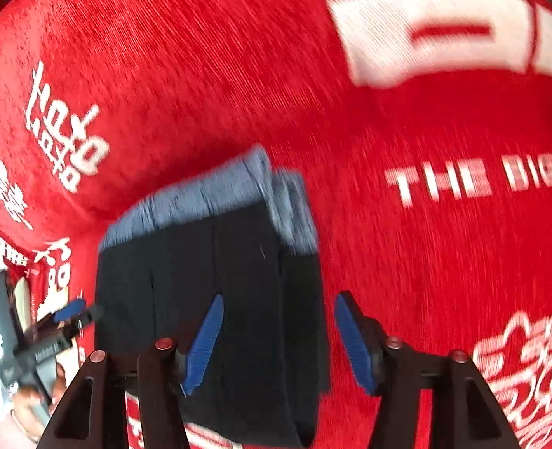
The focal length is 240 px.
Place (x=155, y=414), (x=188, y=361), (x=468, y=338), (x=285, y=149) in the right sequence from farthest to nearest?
(x=285, y=149), (x=468, y=338), (x=188, y=361), (x=155, y=414)

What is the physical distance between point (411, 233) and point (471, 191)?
6.7 cm

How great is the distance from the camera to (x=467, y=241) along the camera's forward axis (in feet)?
0.45

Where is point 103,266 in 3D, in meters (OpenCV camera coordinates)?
(-0.222, 0.051, 0.247)

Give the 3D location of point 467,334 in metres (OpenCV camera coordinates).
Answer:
(0.142, 0.079, 0.120)

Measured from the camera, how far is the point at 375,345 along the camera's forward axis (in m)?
0.07

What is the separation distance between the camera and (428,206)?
6.21 inches

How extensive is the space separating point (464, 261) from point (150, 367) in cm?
19.8

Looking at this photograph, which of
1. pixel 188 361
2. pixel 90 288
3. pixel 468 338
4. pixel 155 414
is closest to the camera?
pixel 155 414

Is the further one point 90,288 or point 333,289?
point 90,288

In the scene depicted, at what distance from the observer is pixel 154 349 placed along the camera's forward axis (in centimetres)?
7.1

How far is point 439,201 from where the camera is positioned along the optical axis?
0.507 ft

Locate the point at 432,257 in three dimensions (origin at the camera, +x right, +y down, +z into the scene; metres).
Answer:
(0.116, 0.023, 0.149)

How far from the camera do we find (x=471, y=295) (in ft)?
0.42

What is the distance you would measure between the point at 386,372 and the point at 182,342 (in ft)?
0.25

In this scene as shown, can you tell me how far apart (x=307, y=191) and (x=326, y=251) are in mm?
54

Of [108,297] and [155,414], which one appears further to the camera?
[108,297]

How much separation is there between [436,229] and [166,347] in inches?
7.29

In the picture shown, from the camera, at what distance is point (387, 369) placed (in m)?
0.06

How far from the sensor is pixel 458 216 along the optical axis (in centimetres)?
14.5

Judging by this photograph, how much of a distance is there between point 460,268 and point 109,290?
0.36m

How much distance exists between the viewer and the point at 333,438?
144 mm
